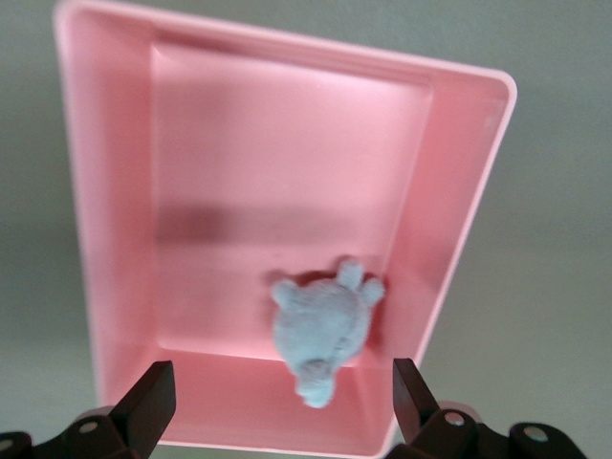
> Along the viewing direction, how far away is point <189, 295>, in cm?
36.3 cm
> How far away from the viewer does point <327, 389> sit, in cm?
28.6 cm
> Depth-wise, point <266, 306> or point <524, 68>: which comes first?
point <524, 68>
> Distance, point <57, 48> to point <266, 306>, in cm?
27.1 cm
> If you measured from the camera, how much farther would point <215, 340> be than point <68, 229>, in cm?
6.1 cm
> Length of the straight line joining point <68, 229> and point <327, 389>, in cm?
26.3 cm
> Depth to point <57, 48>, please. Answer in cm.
26.5 cm
